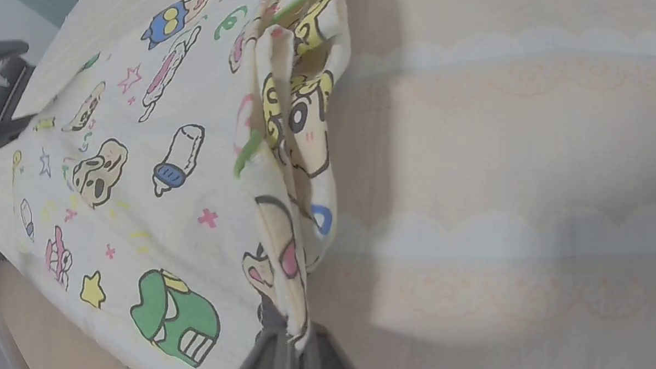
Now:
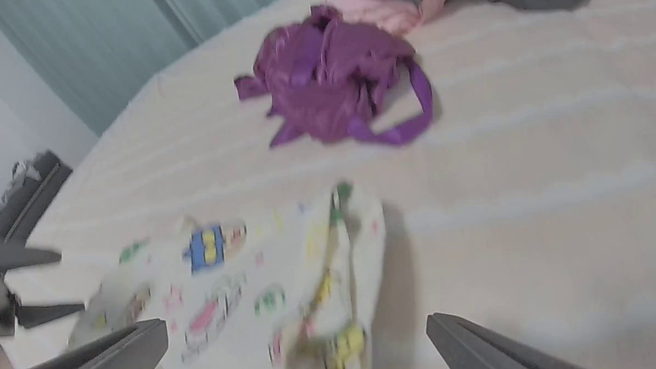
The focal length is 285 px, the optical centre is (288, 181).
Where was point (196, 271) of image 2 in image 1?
[154, 45]
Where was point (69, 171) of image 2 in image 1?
[34, 67]
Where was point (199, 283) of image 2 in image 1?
[157, 52]
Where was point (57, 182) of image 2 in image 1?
[24, 82]
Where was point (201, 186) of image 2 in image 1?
[167, 3]
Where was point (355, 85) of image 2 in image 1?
out of view
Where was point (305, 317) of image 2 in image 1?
[270, 11]
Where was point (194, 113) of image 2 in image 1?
out of view
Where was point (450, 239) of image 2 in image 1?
out of view
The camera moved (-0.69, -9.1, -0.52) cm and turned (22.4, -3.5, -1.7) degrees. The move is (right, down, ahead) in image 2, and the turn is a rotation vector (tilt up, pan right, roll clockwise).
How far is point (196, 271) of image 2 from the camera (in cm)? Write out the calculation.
In image 1: (154, 45)
Lens distortion: too large to triangulate
Depth ≈ 21.1 cm
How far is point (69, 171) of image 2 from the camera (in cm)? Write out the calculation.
In image 1: (34, 67)
Lens distortion: too large to triangulate
Depth ≈ 215.3 cm
